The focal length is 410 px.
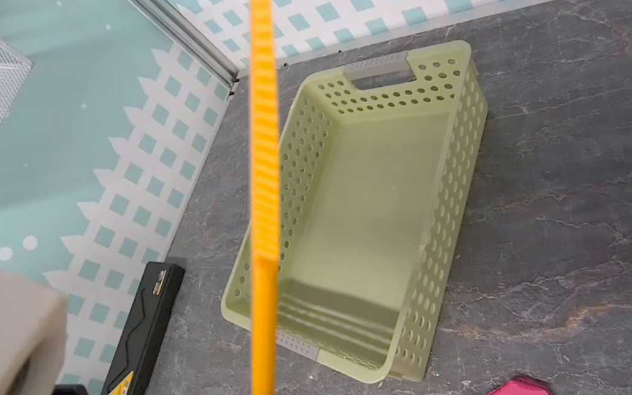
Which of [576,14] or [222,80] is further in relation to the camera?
[222,80]

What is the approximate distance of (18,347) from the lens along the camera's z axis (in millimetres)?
63

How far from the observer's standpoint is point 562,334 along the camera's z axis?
0.336 meters

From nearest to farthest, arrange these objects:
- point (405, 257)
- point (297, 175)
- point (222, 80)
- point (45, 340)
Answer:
point (45, 340) → point (405, 257) → point (297, 175) → point (222, 80)

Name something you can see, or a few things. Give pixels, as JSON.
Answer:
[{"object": "knife", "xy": [263, 113]}]

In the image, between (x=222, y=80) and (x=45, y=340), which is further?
(x=222, y=80)

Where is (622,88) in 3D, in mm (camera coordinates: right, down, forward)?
(256, -86, 391)

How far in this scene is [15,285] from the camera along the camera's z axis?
71mm

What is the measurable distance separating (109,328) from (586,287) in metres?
0.713

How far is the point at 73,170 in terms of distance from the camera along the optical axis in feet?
2.155

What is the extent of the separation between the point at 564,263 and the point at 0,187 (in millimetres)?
719

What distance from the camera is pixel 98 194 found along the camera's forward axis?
691 mm

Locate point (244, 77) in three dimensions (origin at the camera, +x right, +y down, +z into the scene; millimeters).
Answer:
(-147, -221, 808)

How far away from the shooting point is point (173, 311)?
0.630 m

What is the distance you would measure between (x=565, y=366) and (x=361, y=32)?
0.501 meters

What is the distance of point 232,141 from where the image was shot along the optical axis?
0.729m

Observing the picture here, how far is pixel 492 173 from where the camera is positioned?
1.388ft

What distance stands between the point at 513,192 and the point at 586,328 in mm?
121
